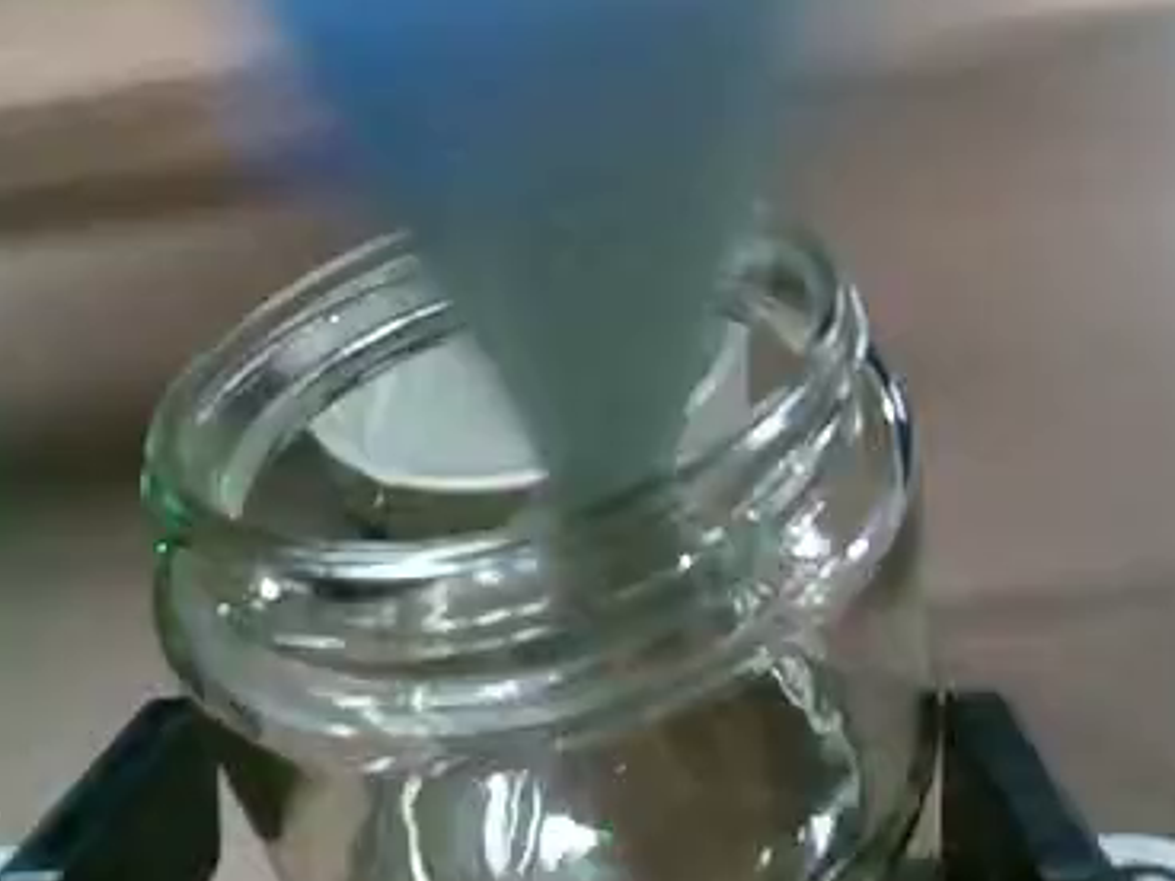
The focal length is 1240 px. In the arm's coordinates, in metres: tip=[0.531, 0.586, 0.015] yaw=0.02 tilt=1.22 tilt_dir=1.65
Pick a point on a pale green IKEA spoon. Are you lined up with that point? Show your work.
Pale green IKEA spoon: pixel (557, 177)
Where the gripper would land if lowered straight down: (587, 709)
Gap right in the image ≈ 0.011 m, ignoring height (the point only appears left of the landing spot because of the viewpoint)
Gap up in the image ≈ 0.002 m
Image right, in the arm's axes = (cos(yaw), sin(yaw)) = (cos(0.02), sin(0.02)) = (1.000, 0.020)
Image up, in the arm's axes = (-sin(yaw), cos(yaw)) = (-0.020, 1.000)
Move = gap right · image right + gap up · image up = 0.011 · (1.000, 0.020) + 0.002 · (-0.020, 1.000) = (0.011, 0.002) m
Goal = tip + move = (0.531, 0.586) + (0.011, 0.002) = (0.542, 0.588) m
Distance to move = √(0.011² + 0.002²) = 0.011 m
Lined up (within 0.02 m)? 0.011 < 0.02, so yes
